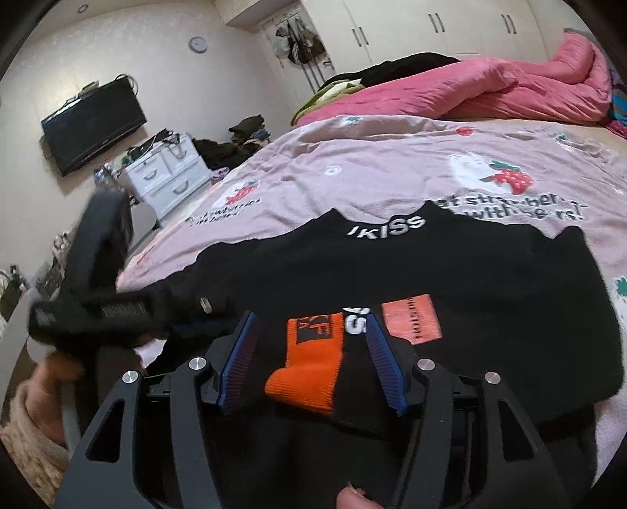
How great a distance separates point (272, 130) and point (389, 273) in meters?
2.971

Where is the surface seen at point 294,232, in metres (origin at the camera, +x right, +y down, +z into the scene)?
(-0.024, -0.034, 0.330)

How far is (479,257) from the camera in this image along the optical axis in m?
0.182

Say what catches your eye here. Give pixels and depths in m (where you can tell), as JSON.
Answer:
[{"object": "bed", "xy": [352, 168], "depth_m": 0.449}, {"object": "black garment", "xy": [470, 266], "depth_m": 0.179}, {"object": "rumpled pink quilt", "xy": [528, 90]}, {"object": "orange sock", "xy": [309, 364], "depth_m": 0.165}]

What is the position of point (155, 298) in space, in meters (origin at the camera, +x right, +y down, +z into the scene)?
(-0.081, 0.021, 0.104)

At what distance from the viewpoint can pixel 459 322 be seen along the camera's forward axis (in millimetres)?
150

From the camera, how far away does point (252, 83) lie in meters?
2.295

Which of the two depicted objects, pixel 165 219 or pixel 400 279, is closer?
pixel 400 279

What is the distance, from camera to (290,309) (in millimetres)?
223

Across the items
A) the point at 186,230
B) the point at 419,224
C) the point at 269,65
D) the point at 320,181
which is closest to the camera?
the point at 419,224

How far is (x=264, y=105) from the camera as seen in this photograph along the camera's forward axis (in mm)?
2514

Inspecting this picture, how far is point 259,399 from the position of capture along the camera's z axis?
0.543 ft

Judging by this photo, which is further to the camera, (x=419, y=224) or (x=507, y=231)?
(x=419, y=224)

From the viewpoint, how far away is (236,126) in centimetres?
201.3

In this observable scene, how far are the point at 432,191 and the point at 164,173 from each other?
5.178ft

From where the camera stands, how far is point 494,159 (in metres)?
0.309

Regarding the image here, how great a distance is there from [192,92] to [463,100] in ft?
7.393

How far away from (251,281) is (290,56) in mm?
3357
